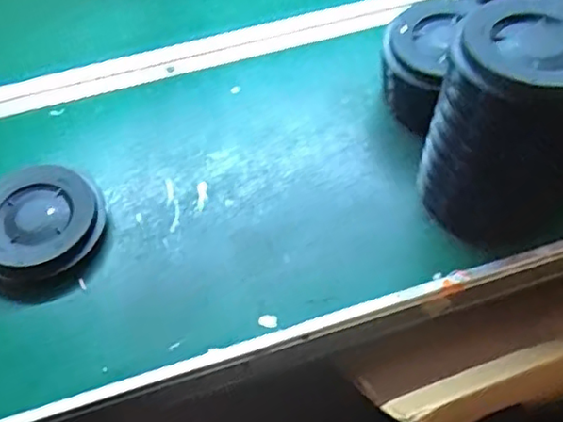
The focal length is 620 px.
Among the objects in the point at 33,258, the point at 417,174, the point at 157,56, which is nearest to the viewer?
the point at 33,258

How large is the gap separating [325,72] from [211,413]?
394mm

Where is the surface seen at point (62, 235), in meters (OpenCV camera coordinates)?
(-0.194, 0.021, 0.540)

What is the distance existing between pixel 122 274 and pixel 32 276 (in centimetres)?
7.6

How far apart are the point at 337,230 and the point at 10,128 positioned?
351mm

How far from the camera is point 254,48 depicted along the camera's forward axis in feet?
2.344

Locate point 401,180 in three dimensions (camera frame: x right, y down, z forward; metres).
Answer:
(0.119, -0.031, 0.617)

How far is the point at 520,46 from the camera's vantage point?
18.49 inches

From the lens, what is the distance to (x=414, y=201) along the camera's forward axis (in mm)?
608

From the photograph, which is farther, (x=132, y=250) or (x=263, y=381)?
(x=263, y=381)

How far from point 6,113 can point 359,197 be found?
0.391 m

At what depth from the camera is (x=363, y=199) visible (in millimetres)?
604

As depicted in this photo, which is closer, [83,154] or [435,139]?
[435,139]

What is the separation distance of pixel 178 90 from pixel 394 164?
9.76 inches

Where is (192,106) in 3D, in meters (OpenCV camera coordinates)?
(-0.096, -0.113, 0.661)

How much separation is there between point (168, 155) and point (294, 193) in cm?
13.5

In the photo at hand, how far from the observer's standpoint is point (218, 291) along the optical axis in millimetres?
538

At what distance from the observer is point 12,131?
2.048ft

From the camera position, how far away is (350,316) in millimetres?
532

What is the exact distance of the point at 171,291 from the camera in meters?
0.540

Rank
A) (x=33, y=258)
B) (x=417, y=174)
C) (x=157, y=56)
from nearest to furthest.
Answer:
(x=33, y=258) < (x=417, y=174) < (x=157, y=56)

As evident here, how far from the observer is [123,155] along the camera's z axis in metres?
0.620
